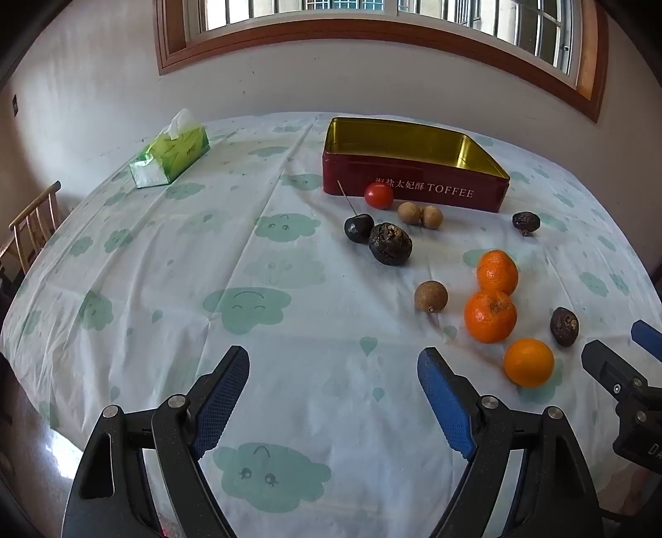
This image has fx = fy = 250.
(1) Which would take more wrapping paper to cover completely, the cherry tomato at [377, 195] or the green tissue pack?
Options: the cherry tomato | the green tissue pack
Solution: the green tissue pack
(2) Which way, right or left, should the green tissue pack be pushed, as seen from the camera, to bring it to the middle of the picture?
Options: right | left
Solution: right
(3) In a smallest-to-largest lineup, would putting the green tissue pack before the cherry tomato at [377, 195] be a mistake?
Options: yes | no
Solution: yes
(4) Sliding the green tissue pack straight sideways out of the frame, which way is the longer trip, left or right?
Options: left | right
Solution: right
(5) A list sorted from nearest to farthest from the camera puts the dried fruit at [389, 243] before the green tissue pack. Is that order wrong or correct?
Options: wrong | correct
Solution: correct
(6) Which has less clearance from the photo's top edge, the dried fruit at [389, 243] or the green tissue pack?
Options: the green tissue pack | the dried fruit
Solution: the green tissue pack
